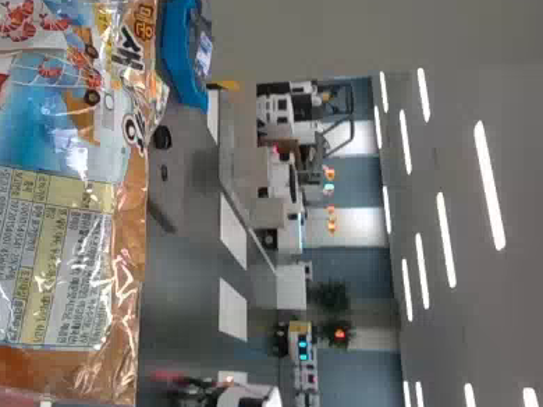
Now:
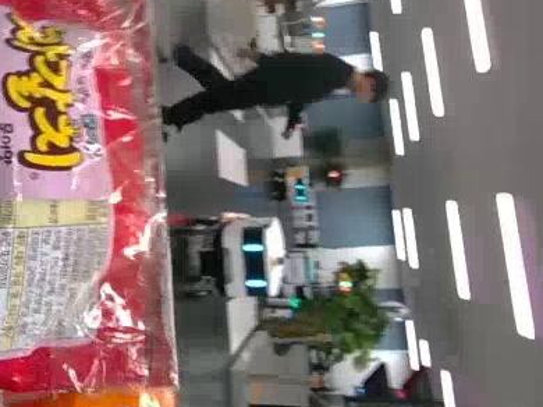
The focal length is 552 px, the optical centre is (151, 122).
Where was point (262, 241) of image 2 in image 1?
out of view
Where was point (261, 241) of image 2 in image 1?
out of view
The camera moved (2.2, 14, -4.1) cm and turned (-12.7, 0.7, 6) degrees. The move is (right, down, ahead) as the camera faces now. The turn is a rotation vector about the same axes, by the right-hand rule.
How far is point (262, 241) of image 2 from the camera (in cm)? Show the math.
In image 1: out of view, so can't triangulate
Depth ≈ 390.4 cm
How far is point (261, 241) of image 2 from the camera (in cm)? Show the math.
In image 1: out of view, so can't triangulate
Depth ≈ 391.0 cm
